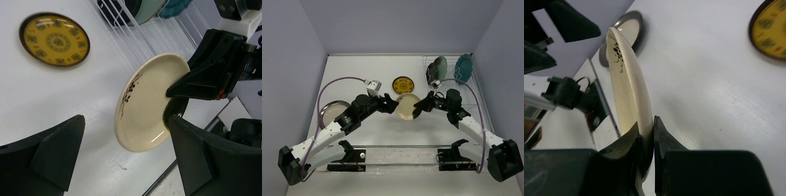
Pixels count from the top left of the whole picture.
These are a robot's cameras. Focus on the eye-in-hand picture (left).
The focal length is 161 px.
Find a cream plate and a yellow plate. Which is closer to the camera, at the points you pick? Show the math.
Cream plate: at (145, 102), depth ≈ 22.8 cm
Yellow plate: at (54, 39), depth ≈ 37.7 cm
Comparison: 22.8 < 37.7
Closer: cream plate
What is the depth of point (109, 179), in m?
0.333
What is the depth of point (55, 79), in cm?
35.1
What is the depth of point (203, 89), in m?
0.250
